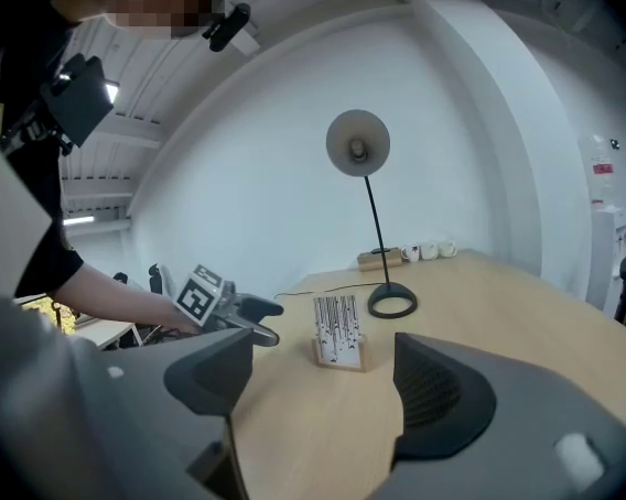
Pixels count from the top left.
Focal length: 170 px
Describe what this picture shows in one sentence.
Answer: A gripper's open jaws face a table with a lamp, a patterned card in a small stand and some mugs, while a person on the left holds another gripper with a black-and-white marker on it.
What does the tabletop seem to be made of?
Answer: The tabletop seems to be made of light-coloured wood or a wood-look material.
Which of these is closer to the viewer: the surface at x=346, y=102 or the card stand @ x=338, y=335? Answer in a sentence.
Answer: The card stand @ x=338, y=335 is nearer.
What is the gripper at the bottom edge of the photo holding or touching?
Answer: Nothing; its jaws are open and empty.
